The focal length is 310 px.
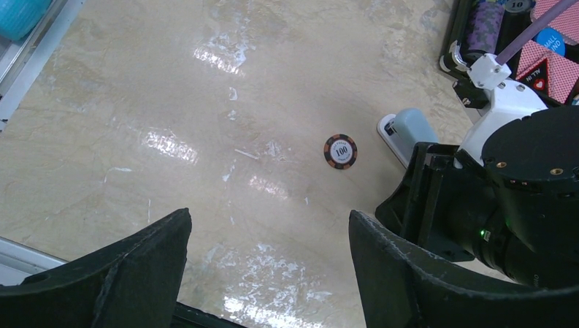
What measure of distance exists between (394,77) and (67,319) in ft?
1.281

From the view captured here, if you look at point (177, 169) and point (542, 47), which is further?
point (542, 47)

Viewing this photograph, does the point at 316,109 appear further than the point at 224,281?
Yes

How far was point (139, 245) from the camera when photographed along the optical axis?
9.7 centimetres

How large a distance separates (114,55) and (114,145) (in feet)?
0.293

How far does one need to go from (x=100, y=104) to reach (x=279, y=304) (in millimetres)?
268

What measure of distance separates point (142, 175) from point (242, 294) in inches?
6.08

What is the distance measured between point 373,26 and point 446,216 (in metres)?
0.251

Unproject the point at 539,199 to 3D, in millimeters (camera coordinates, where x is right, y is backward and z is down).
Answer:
(114, -142, 16)

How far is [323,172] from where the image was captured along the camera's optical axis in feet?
1.148

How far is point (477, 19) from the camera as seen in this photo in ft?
1.234

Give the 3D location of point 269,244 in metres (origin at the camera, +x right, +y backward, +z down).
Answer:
(-0.021, -0.329, 0.084)

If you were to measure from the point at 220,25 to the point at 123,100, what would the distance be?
127 millimetres

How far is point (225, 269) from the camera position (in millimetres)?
315

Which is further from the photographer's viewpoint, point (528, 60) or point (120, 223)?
point (528, 60)

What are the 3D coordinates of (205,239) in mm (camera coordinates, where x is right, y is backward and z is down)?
(-84, -312, 75)

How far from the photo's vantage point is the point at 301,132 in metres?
0.347

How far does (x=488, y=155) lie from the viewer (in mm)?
160

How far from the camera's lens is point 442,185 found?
0.785ft

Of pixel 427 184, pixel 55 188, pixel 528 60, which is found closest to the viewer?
pixel 427 184

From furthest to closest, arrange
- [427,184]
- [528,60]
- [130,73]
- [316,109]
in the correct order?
[528,60], [316,109], [130,73], [427,184]

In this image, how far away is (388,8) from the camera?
1.281 feet

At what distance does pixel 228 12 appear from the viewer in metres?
0.338
